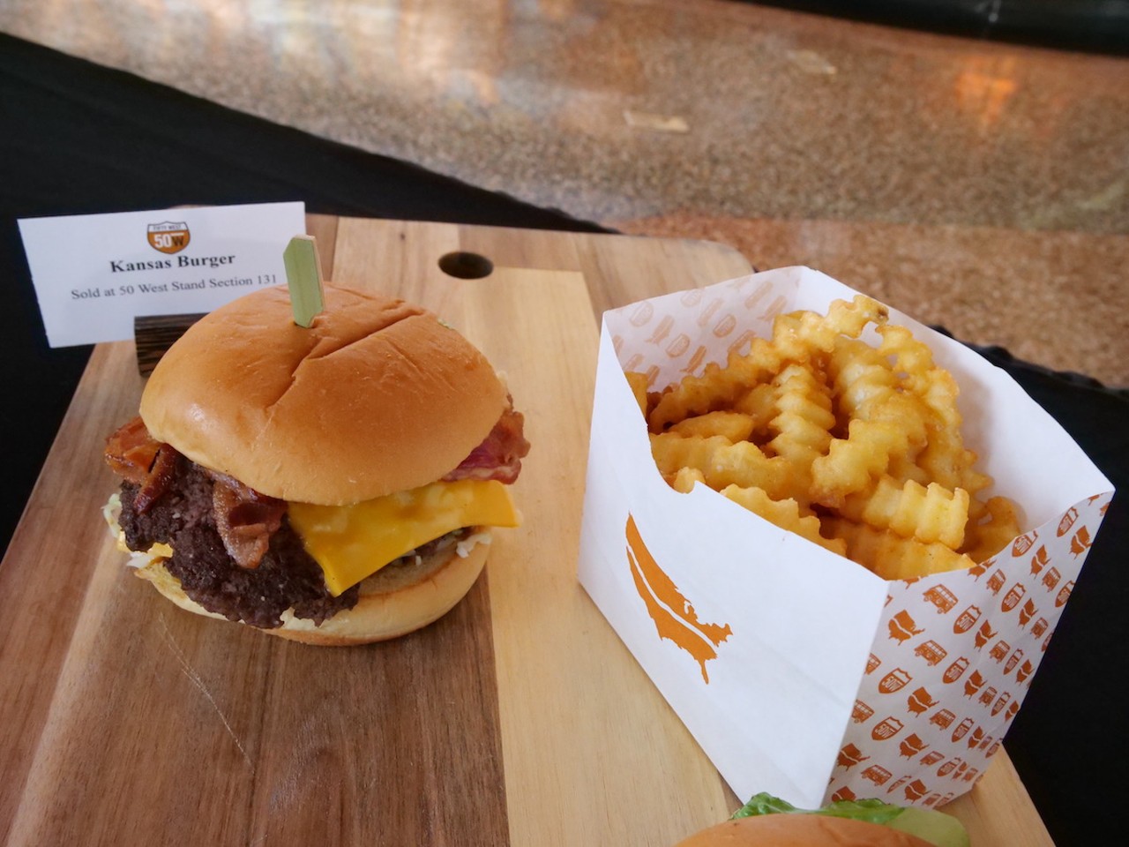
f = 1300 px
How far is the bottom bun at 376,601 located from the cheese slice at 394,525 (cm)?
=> 2.4
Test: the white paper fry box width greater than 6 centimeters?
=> yes
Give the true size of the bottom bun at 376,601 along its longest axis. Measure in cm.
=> 9.9
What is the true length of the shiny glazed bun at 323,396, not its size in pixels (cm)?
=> 10.3
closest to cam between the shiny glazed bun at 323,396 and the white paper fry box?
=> white paper fry box
